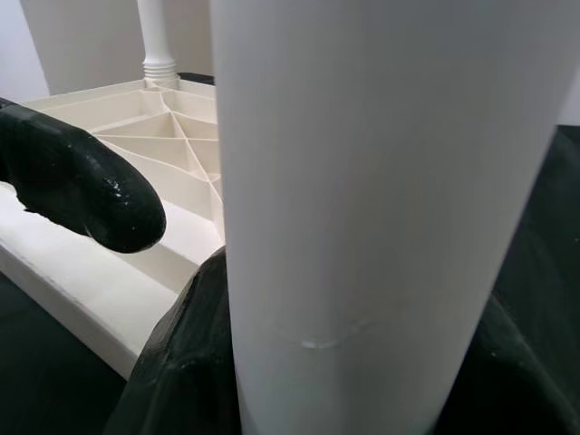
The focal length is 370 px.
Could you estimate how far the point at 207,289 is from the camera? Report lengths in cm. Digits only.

7

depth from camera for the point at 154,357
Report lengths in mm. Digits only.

58

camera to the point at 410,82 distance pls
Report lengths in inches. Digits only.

2

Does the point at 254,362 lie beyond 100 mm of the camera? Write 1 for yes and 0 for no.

0

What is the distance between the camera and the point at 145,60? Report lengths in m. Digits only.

0.52

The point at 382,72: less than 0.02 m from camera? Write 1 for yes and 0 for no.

0

